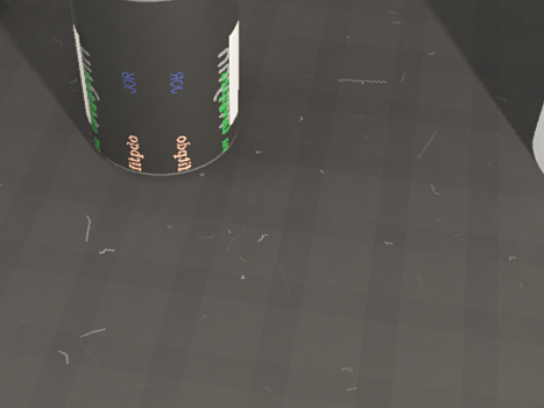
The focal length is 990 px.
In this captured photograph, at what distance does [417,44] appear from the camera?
0.54m

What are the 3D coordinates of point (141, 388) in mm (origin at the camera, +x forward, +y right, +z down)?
(396, -52, 73)

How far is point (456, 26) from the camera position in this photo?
0.56 m

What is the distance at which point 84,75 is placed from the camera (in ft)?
1.46

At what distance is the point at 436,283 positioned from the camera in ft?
1.42

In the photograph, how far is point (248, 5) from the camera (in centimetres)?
56.2

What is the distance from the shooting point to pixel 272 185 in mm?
470

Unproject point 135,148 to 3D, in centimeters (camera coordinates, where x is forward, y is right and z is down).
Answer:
(45.5, -6.3, -2.5)

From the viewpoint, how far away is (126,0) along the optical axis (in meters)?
0.39

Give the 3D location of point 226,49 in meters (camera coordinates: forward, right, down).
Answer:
(0.433, -0.020, -0.068)

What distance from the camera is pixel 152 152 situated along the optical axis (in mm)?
455

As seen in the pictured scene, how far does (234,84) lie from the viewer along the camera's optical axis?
0.46 m
